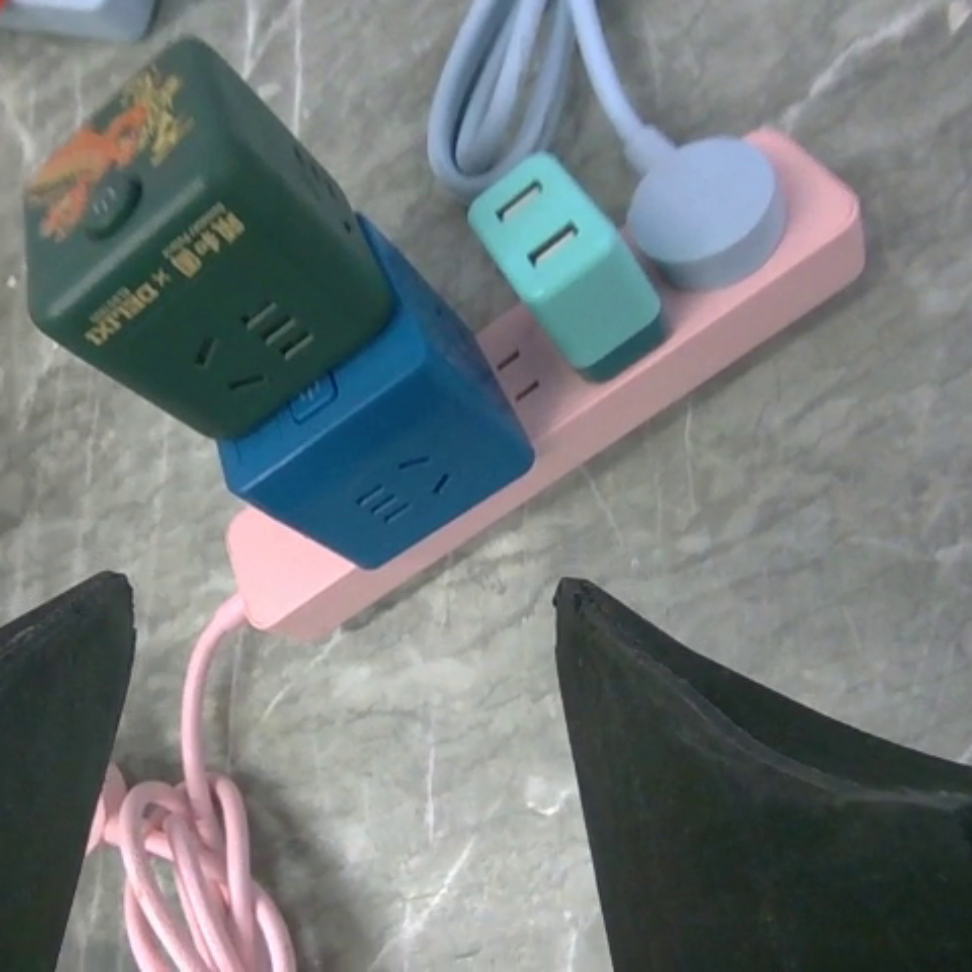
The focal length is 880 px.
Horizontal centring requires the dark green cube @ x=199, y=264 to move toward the right.
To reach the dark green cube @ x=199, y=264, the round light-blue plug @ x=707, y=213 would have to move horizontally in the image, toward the left.
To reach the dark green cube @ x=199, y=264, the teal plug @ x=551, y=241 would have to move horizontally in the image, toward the left.
